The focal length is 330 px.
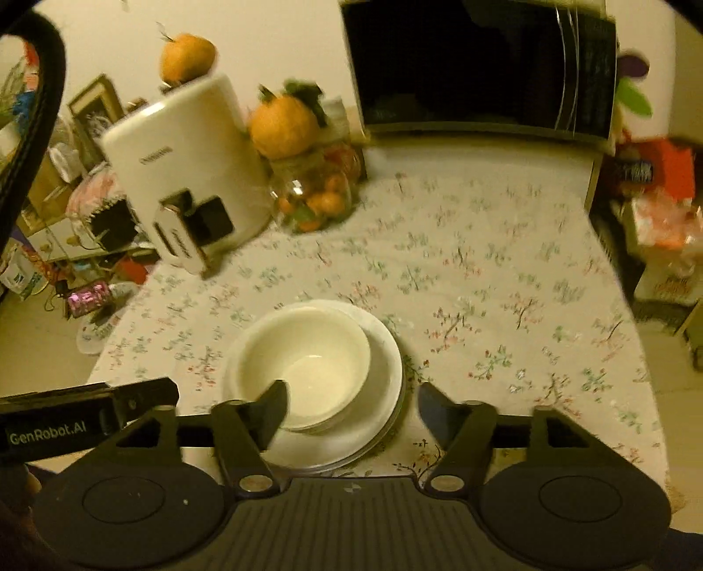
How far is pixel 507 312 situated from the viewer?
0.355 metres

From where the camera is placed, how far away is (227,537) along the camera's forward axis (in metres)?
0.040

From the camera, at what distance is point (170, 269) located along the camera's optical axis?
0.538 metres

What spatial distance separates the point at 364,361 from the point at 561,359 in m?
0.220

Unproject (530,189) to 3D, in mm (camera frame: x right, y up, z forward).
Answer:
(331, 226, 520)

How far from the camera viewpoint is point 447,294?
1.272 ft

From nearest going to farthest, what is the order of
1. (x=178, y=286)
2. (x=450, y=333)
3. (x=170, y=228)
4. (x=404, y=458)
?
(x=404, y=458)
(x=450, y=333)
(x=170, y=228)
(x=178, y=286)

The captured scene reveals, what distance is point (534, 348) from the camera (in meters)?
0.317

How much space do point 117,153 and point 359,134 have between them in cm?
43.8

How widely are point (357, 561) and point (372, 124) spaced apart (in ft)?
1.896

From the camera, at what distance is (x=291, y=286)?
0.443 meters

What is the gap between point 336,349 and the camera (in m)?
0.301

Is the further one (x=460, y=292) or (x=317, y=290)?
(x=317, y=290)

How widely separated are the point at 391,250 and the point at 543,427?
40.3 centimetres

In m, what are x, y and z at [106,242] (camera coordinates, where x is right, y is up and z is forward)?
(-0.909, 0.248, 0.927)

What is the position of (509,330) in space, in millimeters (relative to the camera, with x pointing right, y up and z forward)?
(175, -24, 338)

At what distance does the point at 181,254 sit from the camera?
1.439 ft

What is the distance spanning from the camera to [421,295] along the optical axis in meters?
0.394

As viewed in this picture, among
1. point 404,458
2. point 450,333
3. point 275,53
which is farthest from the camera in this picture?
point 275,53

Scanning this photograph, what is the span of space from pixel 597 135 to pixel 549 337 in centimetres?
39.6

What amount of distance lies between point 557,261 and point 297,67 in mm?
705

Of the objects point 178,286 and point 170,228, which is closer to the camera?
point 170,228

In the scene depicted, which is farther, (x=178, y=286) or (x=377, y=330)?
(x=178, y=286)
